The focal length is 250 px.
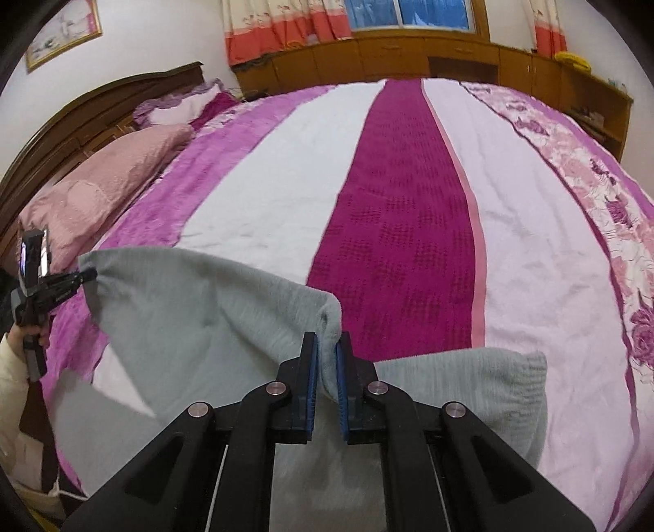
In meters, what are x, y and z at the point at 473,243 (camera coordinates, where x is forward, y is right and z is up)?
(0.233, 0.156, 0.034)

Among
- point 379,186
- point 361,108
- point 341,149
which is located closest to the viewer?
point 379,186

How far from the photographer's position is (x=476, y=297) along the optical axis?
198 mm

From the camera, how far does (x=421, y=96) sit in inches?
25.51

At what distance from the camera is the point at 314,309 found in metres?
0.141

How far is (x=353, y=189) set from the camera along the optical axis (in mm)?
339

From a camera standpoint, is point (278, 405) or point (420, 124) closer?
point (278, 405)

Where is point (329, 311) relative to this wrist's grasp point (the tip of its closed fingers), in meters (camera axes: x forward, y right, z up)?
(0.004, 0.000, 0.017)

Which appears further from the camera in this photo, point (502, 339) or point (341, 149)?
point (341, 149)

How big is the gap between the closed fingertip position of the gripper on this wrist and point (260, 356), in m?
0.096

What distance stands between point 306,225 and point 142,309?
25.2 cm

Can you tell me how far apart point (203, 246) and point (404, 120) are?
1.673ft

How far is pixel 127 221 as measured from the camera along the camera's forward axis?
0.539 meters

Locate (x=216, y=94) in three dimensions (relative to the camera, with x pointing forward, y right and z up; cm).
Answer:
(127.9, -76.2, 124.5)

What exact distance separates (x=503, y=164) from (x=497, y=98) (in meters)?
0.667

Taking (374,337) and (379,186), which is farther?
(379,186)

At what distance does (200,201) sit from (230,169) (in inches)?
4.72

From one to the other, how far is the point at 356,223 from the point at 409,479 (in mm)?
274

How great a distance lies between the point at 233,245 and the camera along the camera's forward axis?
12.81 inches

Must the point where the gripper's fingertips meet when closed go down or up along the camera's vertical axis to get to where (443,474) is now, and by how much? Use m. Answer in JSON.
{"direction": "down", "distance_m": 0.024}

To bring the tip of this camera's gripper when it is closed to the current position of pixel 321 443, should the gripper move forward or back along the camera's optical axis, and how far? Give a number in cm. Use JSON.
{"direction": "forward", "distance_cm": 2.2}

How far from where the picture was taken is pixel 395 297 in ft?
0.723

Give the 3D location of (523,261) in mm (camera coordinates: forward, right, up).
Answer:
(201, 202, 14)

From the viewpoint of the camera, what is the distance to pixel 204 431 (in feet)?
0.181

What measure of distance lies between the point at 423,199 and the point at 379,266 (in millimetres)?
120

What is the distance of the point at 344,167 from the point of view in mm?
390

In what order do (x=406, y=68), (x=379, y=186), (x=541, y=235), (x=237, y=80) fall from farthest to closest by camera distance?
(x=237, y=80), (x=406, y=68), (x=379, y=186), (x=541, y=235)
